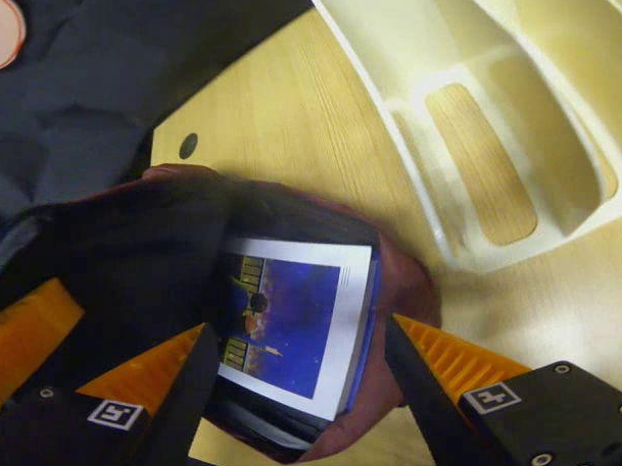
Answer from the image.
Looking at this photo, is the surface at (40,147) or the surface at (372,139) farther from where the picture was taken? Tell me briefly.
Answer: The surface at (40,147) lies farther out.
Looking at this photo, is the surface at (132,403) or the surface at (484,74) farther from where the picture was taken? Tell me briefly.
Answer: The surface at (484,74) lies farther out.
Looking at this photo, is the surface at (6,182) or the surface at (320,124) farther from where the picture was taken? Tell me briefly.
Answer: The surface at (6,182) lies farther out.
Give me the range from the camera to the surface at (137,154). Tell me briefly.
Answer: It's roughly 25.4 in from the lens.
How far would I have to move to get from the surface at (132,403) to the surface at (484,74) in a straight line? Tell me briefly.
Answer: It's about 13.6 in.
I'd like to know the distance between the surface at (40,147) and the surface at (320,124). Tell me briefly.
Answer: I get 25.1 in.
What is the distance between the surface at (372,139) and the surface at (137,154), measured point to point? Tell me briefly.
Answer: About 21.8 in.
